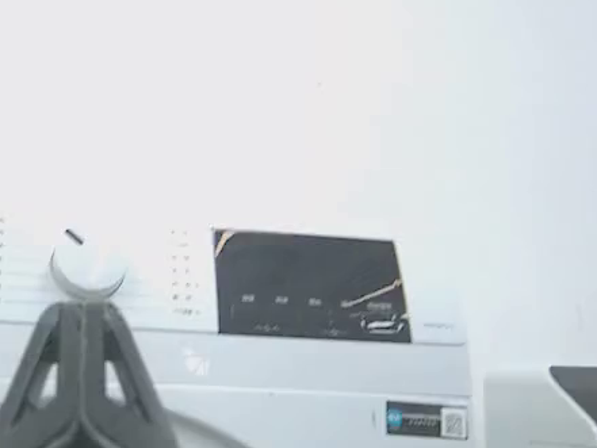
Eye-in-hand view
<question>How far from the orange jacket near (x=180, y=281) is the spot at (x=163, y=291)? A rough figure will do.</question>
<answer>not in this picture</answer>
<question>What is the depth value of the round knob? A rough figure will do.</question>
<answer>approximately 46 cm</answer>
